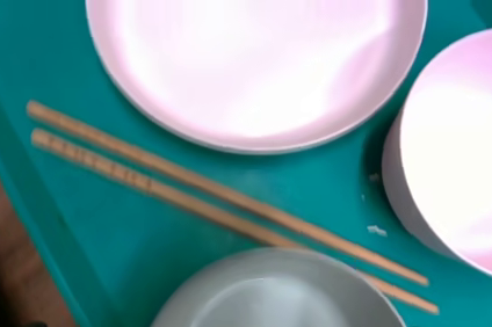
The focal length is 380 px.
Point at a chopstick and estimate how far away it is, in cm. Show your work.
Pixel: (42, 114)
Edge pixels: (27, 106), (427, 283)
Size in the image = √((427 - 27)² + (283 - 106)²) = 437 px
Physical size ≈ 24.3 cm
Depth = focal length × physical size / size in the image = 380 × 24.3 / 437 = 21.1 cm
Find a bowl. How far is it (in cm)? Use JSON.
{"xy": [490, 168], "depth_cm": 21.0}
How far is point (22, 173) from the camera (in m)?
0.202
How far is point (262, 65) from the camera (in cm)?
21.6
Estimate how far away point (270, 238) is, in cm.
20.5
